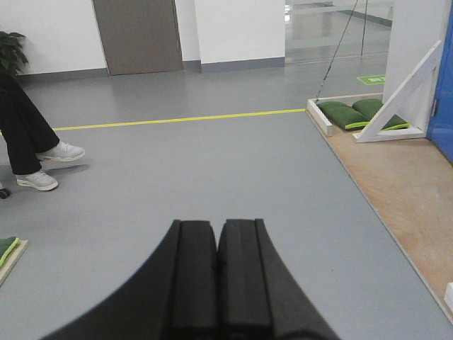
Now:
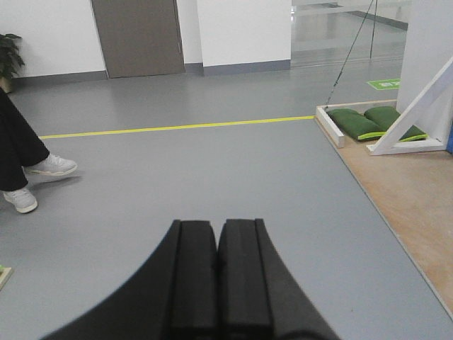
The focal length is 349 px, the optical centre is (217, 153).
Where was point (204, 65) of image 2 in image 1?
[202, 62]
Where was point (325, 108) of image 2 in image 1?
[316, 101]
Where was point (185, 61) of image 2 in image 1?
[184, 59]
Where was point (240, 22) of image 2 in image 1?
[236, 21]
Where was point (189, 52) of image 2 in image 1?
[187, 50]
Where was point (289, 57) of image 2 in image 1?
[284, 55]
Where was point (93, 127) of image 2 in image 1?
[97, 120]
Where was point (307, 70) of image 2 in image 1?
[301, 67]
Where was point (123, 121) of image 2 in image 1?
[125, 115]
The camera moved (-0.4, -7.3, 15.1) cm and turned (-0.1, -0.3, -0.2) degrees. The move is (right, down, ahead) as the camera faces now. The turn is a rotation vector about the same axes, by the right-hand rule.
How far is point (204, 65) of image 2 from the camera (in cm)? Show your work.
Same point in image 1: (202, 62)
Lens distortion: small
Without the rotation = (202, 62) rotated by (0.1, 0.3, 0.2) degrees = (204, 61)
Parallax in y = 61 - 65 = -4 px, too small to triangulate
Estimated depth ≈ 375.8 cm
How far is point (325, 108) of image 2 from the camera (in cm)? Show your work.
Same point in image 1: (316, 101)
Lens distortion: small
Without the rotation = (316, 101) rotated by (0.1, 0.3, 0.2) degrees = (318, 101)
Parallax in x = 318 - 325 = -7 px, too small to triangulate
Estimated depth ≈ 242.5 cm
